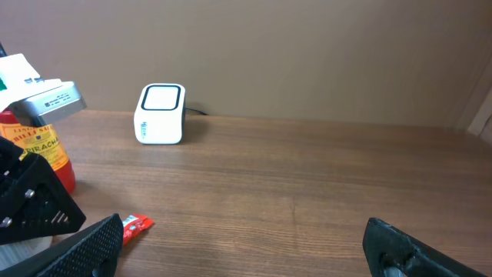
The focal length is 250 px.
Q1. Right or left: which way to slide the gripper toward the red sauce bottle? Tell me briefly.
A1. Going by the photo, left.

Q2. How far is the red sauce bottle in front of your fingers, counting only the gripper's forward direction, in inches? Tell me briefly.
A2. Approximately 7.9 inches.

